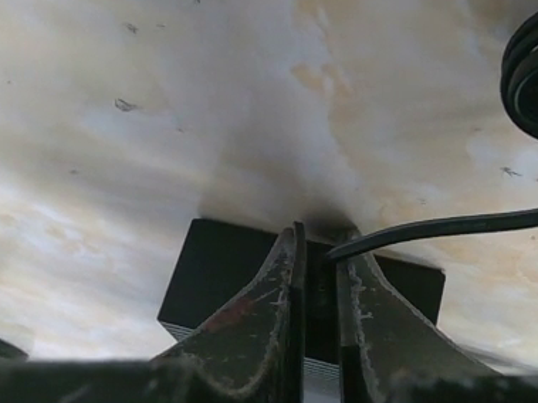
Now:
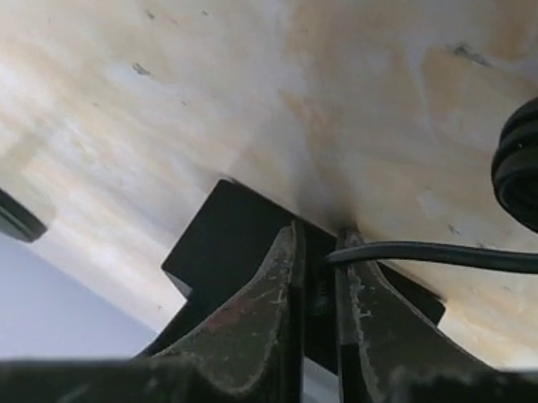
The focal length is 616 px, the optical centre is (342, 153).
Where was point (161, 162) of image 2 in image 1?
[157, 218]
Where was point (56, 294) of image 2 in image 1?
out of view
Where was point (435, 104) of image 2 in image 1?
[480, 16]
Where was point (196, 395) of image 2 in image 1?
on the gripper
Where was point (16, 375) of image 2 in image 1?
on the gripper
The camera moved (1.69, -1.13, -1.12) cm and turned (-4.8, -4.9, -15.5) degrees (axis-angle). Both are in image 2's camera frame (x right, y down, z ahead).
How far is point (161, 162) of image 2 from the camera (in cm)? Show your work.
Match in image 1: (157, 218)
Lens distortion: small
Corrected for the turn = (157, 218) rotated by (4.8, 4.9, 15.5) degrees = (209, 122)
Parallax in x = 209 - 161 = 48 px
Pixels from centre = 209 - 342 = -133 px
Depth = (focal length * move right - pixels from centre * move ahead) / parallax = (616 * 1.69 - (-133) * (-1.12)) / 48 = (1041.04 - 148.96) / 48 = 892.08 / 48 = 18.6 cm
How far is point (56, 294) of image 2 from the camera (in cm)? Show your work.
Match in image 1: out of view, so can't triangulate
Depth by eye: about 84.4 cm
